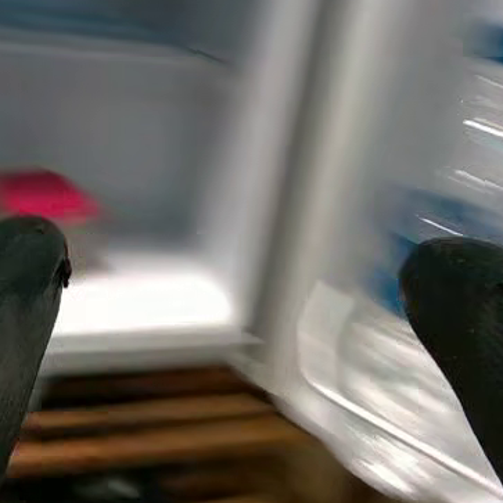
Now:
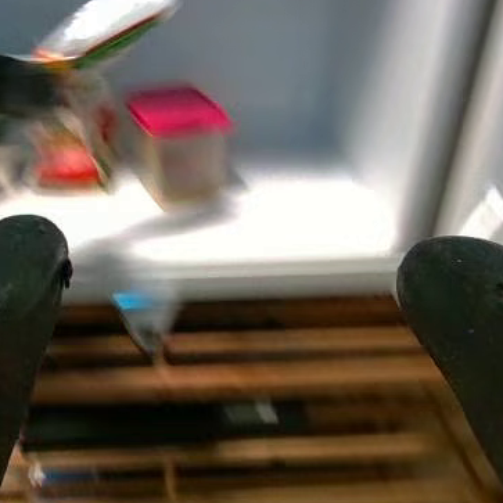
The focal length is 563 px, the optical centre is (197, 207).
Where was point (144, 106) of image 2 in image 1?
[11, 187]
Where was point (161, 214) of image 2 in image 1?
hidden
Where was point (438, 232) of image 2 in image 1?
[271, 310]
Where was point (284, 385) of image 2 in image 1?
[141, 454]
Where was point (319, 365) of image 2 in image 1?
[172, 433]
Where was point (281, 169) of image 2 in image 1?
[138, 251]
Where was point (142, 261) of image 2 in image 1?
hidden
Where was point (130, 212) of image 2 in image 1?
out of view
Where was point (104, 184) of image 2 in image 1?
out of view
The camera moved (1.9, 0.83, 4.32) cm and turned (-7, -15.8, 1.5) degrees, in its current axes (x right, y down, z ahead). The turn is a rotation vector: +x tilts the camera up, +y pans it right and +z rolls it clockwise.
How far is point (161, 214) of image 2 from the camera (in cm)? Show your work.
Match in image 1: hidden, so can't triangulate
Depth by eye ≈ 42.4 cm
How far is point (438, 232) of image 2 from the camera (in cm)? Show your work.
Match in image 1: (271, 310)
Lens distortion: small
With the camera's turn undone = (271, 310) rotated by (7, 15.8, -1.5) degrees = (439, 241)
Shift in y = 241 - 232 = 9 px, too small to triangulate
Depth by eye ≈ 36.8 cm
